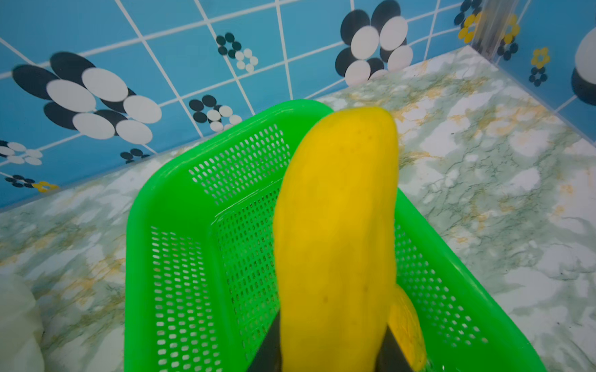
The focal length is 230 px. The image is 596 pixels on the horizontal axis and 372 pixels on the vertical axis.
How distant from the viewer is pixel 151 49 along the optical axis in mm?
370

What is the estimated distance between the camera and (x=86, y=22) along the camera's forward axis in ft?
1.11

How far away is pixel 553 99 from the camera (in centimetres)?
33.1

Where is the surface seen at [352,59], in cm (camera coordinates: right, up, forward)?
(10.7, 23.1, 42.2)

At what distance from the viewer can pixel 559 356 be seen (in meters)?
0.18

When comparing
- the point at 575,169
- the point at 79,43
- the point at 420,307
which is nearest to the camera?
the point at 420,307

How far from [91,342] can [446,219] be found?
0.47 metres

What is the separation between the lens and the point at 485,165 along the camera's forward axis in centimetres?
28.3

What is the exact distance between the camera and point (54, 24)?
1.102 feet

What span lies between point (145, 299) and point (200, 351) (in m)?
0.07

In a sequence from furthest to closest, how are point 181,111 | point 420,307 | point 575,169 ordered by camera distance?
point 181,111 > point 575,169 > point 420,307

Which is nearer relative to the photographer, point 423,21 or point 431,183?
point 431,183

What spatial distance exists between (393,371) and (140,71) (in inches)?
19.13

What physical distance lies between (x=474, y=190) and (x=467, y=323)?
17.3 centimetres

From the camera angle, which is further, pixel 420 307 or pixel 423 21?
pixel 423 21

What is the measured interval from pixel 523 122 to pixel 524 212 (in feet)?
0.47

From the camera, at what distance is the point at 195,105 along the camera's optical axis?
0.45 metres

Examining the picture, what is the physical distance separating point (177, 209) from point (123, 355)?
0.17 meters

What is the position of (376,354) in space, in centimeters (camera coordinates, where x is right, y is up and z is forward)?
(2.3, -4.5, 6.4)

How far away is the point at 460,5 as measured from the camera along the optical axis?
1.214 ft

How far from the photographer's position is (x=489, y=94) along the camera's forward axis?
334 mm

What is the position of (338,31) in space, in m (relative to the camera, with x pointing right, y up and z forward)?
(0.072, 0.254, 0.381)

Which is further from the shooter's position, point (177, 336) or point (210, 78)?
point (210, 78)
